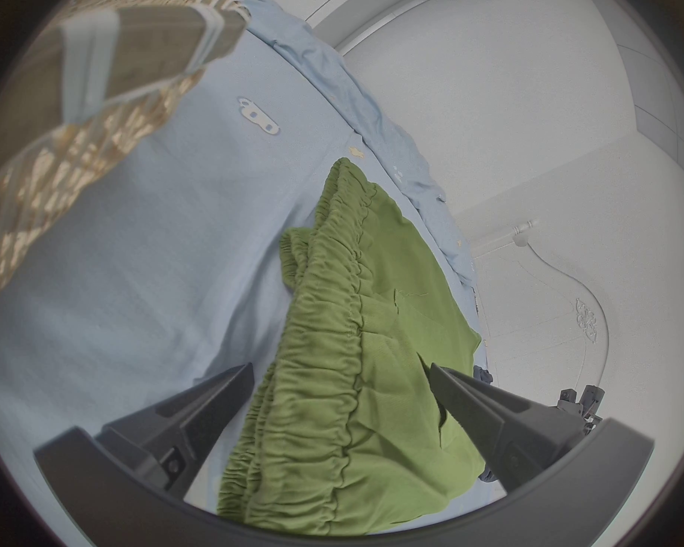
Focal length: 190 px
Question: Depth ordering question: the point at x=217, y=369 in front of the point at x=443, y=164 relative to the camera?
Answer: Yes.

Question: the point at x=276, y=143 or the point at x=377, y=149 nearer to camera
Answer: The point at x=276, y=143.

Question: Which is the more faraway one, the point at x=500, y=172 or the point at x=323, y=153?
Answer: The point at x=500, y=172.

